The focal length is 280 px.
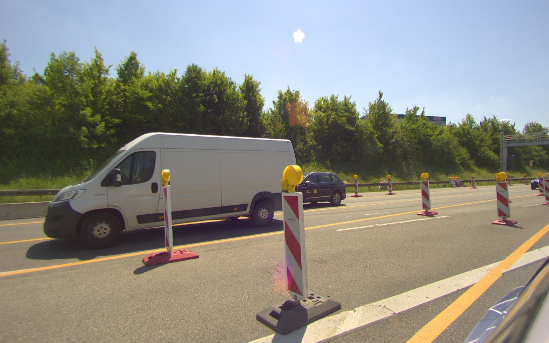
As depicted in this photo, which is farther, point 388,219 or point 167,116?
point 167,116

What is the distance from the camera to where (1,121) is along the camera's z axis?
19.8 metres

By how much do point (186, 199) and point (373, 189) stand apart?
79.9 feet

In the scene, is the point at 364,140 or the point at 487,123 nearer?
the point at 364,140

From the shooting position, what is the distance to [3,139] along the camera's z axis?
1977 centimetres

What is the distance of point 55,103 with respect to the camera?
22215mm

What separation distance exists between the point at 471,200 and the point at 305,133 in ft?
69.8

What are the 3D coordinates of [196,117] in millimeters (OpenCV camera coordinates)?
(-6808, -4418, 25901)

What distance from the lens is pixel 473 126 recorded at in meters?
59.9

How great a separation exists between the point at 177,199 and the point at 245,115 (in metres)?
23.8

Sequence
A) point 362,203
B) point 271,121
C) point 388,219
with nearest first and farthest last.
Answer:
1. point 388,219
2. point 362,203
3. point 271,121

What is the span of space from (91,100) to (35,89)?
6.29m

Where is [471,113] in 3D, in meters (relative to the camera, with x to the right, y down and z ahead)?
(43.26, -11.45, 61.05)

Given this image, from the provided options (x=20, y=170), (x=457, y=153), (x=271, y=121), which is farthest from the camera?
(x=457, y=153)

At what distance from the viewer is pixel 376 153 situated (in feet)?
123

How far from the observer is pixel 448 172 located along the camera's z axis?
42.5m

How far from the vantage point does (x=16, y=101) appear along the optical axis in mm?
20810

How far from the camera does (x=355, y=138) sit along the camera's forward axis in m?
35.7

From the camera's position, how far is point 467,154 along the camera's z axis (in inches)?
1905

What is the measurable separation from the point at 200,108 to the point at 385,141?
2674 cm

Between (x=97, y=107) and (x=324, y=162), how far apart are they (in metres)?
24.7

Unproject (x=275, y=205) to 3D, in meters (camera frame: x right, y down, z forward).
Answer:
(0.13, 1.06, 8.38)
